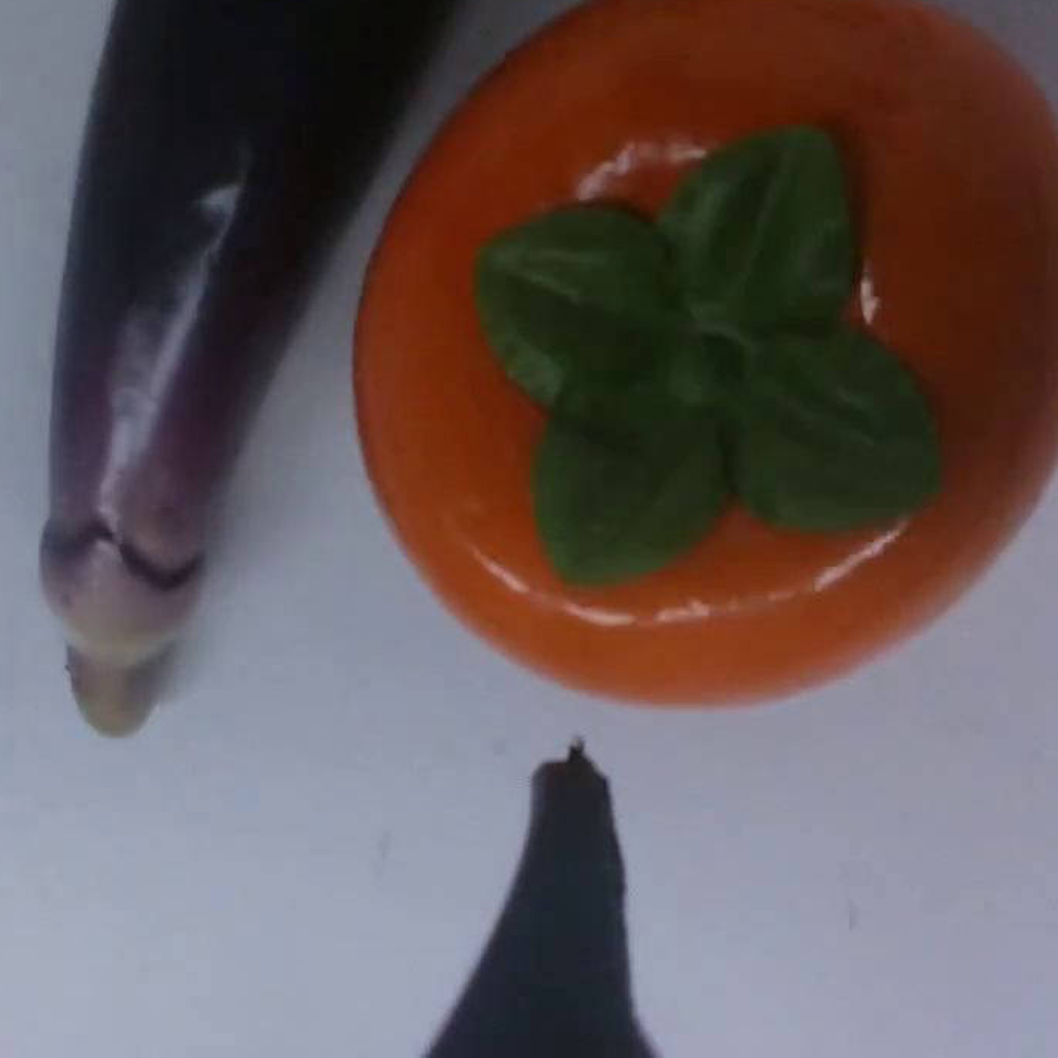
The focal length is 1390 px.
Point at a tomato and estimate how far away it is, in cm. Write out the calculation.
Position in the image: (699, 57)
Edge pixels: (416, 170), (1036, 498)
Apparent span = √((1036 - 416)² + (498 - 170)²) = 701 px
Real span ≈ 8.1 cm
Distance from the camera = focal length · real span / apparent span = 1390 · 8.1 / 701 = 16.1 cm
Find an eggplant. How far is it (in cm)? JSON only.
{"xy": [269, 42], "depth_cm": 18.5}
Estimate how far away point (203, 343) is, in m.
0.195
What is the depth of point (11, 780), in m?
0.252
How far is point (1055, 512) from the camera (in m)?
0.201
